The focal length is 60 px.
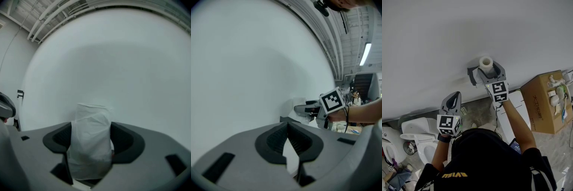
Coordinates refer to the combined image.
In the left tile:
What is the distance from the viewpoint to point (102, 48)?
6.01 inches

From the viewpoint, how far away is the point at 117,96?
0.120m

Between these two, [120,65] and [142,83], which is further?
[120,65]

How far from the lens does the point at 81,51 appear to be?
179 mm

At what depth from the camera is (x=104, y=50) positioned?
0.490ft

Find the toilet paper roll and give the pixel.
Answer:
(90, 119)

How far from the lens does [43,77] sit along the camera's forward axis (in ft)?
0.812

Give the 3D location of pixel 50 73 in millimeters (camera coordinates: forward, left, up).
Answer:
(221, 221, 109)

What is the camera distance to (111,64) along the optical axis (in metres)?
0.136

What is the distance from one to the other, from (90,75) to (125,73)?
9.1cm

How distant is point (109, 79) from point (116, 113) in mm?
79

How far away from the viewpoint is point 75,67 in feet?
0.561

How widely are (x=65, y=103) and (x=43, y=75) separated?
279 mm

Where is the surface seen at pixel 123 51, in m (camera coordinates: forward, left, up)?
(0.131, -0.083, 0.128)

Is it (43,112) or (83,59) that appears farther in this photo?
(43,112)

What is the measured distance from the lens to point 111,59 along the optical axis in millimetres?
138

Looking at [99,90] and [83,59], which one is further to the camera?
[83,59]

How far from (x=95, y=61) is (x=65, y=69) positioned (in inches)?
4.76
